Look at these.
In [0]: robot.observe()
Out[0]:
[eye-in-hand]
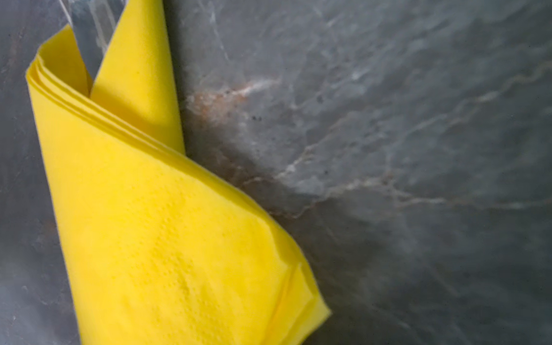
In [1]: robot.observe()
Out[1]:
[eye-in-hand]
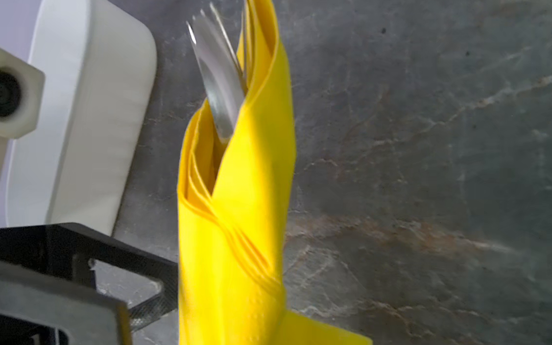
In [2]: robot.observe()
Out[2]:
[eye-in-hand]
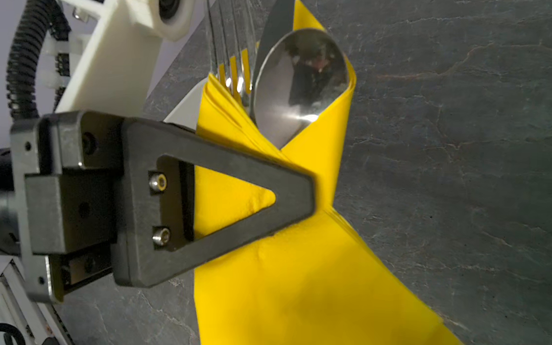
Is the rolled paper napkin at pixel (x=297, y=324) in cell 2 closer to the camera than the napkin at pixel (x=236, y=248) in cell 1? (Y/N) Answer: N.
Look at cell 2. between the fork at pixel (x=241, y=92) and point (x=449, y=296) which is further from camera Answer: Point (x=449, y=296).
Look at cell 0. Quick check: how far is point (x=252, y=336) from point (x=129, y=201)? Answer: 0.053 metres.
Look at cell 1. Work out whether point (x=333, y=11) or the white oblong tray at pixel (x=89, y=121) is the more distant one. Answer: The white oblong tray at pixel (x=89, y=121).
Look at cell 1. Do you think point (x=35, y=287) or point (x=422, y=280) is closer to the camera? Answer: Point (x=35, y=287).
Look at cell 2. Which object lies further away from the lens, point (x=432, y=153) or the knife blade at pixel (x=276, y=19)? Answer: Point (x=432, y=153).
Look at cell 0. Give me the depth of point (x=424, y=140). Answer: 0.069 metres.
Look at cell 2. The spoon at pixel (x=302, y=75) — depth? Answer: 0.132 metres.
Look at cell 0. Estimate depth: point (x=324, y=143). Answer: 0.081 metres.
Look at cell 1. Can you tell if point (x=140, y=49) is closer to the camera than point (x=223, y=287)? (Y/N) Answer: N.
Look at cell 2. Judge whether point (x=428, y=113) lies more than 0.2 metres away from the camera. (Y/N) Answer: Y.
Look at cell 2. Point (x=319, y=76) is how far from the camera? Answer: 0.131 metres.
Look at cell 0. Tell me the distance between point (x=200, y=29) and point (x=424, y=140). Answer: 0.070 metres.
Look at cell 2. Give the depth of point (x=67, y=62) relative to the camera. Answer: 0.156 metres.
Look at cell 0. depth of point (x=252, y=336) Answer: 0.085 metres.
